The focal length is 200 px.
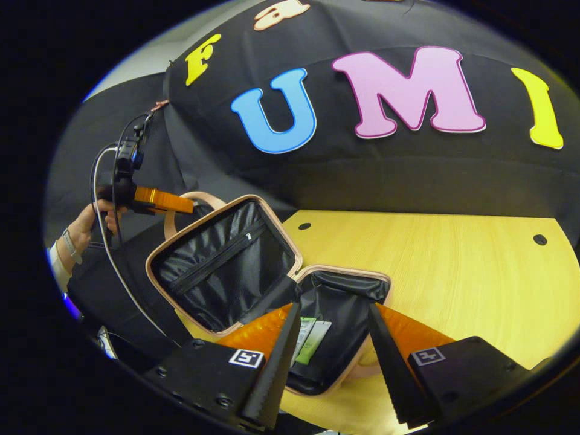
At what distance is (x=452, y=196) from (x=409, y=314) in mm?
436

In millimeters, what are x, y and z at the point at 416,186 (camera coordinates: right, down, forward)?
(388, -116, 502)

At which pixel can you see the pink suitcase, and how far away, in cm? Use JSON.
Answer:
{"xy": [287, 266], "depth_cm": 43.0}

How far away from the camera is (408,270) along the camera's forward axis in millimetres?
385

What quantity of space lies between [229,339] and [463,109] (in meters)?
0.623

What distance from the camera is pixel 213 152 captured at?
77.4 centimetres

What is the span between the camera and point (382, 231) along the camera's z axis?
0.560 meters

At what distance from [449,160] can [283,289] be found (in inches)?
22.34

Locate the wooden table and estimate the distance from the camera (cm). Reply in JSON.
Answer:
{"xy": [460, 272], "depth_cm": 30.0}

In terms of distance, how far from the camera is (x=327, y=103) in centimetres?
47.2

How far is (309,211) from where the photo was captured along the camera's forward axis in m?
0.868

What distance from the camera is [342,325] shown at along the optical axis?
0.284 m

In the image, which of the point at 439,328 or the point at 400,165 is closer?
the point at 439,328

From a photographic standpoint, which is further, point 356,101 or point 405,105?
point 356,101

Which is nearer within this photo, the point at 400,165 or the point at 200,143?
the point at 400,165

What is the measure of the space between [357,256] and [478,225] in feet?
1.368

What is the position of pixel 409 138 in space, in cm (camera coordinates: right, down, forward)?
(31.2, -25.3, 41.1)

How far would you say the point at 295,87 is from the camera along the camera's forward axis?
1.547ft

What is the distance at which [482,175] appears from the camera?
329mm
